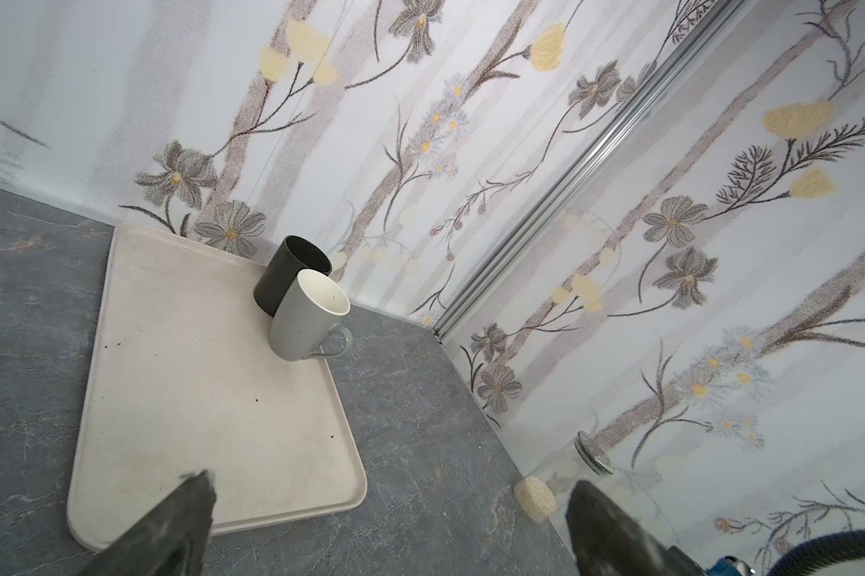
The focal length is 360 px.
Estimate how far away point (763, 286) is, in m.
0.587
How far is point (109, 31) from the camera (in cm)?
39.4
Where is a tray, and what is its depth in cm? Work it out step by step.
Pixel: (197, 401)
Endpoints: (88, 382), (348, 427)
Apparent span = √((348 − 88)² + (427 − 382)²) = 264 px
Actual span ≈ 27.3 cm
Depth = focal length × actual span ÷ apparent span = 360 × 27.3 ÷ 264 = 37.2 cm
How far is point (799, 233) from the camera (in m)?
0.573
